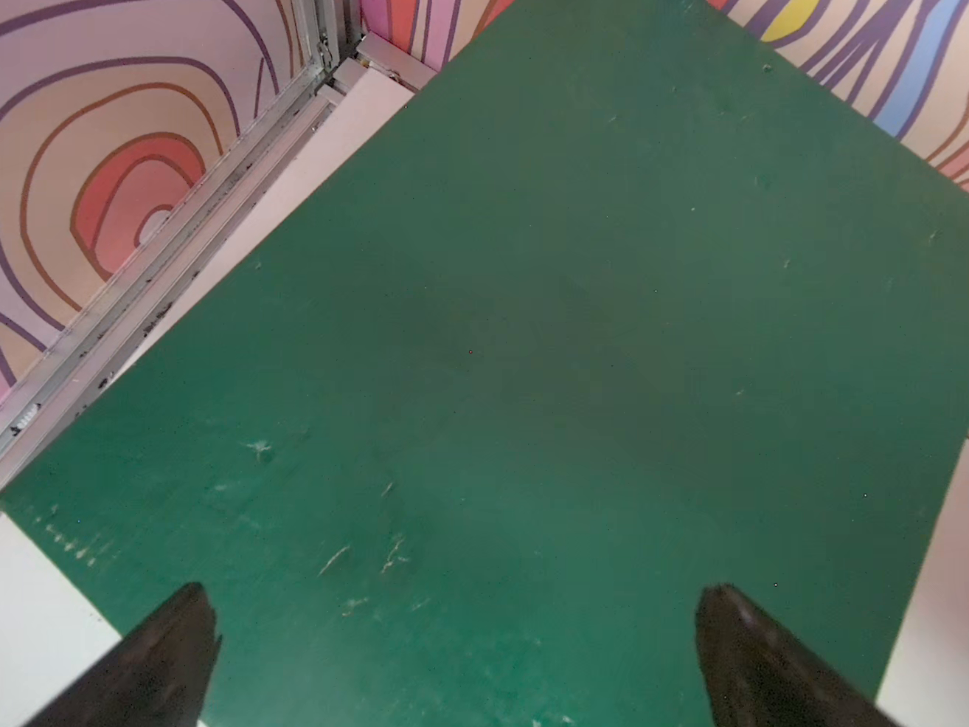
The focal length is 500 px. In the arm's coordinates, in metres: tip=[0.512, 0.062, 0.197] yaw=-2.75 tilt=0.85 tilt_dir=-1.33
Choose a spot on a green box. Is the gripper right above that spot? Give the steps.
Green box: at (545, 279)
Where the gripper would land: (417, 584)
Error right in the picture: about 0.047 m
Error up in the picture: about 0.098 m
Picture right, in the arm's axes = (cos(yaw), sin(yaw)) = (cos(-2.75), sin(-2.75)) = (-0.924, -0.382)
Picture up, in the arm's axes = (-sin(yaw), cos(yaw)) = (0.382, -0.924)
Move = error right * picture right + error up * picture up = 0.047 * (-0.924, -0.382) + 0.098 * (0.382, -0.924) = (-0.006, -0.109) m
Goal = tip + move = (0.512, 0.062) + (-0.006, -0.109) = (0.506, -0.047) m
Distance to move = sqrt((-0.006)^2 + (-0.109)^2) = 0.109 m
Lined up (within 0.02 m)? 0.109 >= 0.02, so no
